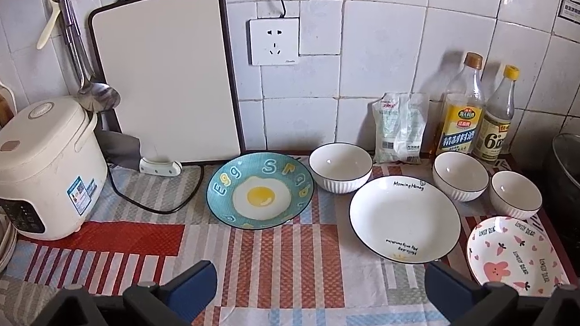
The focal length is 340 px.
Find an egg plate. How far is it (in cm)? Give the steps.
Pixel: (257, 191)
Endpoints: (207, 190), (313, 190)
Apparent span = 313 − 207 = 106 px
Real span ≈ 19.9 cm
Depth = focal length × real span ÷ apparent span = 340 × 19.9 ÷ 106 = 63.8 cm
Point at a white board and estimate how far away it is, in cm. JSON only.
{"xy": [159, 46], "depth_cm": 52.8}
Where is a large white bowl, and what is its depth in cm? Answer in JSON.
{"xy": [460, 177], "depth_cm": 65.6}
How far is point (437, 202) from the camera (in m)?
0.62
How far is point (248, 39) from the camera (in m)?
0.56
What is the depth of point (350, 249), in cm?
56.1
